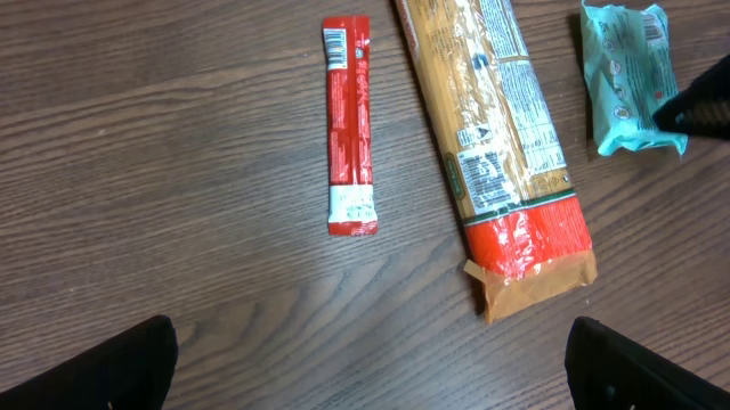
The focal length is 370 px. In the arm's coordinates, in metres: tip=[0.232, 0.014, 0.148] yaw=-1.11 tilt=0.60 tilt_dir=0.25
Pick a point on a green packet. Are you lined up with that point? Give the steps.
Green packet: pixel (627, 64)
Spot straight below the gripper: (330, 284)
Gap right in the picture ≈ 0.215 m
Gap up in the picture ≈ 0.163 m
Picture right, in the arm's axes = (cos(yaw), sin(yaw)) = (cos(-1.11), sin(-1.11)) = (0.445, -0.896)
Picture up, in the arm's axes = (-sin(yaw), cos(yaw)) = (0.896, 0.445)
Move = gap right × picture right + gap up × picture up = 0.215 × (0.445, -0.896) + 0.163 × (0.896, 0.445) = (0.242, -0.120) m
New position = tip + move = (0.232, 0.014) + (0.242, -0.120) = (0.474, -0.106) m
Length of the move = √(0.242² + (-0.120)²) = 0.270 m
Lined up (within 0.02 m)? 0.270 ≥ 0.02, so no
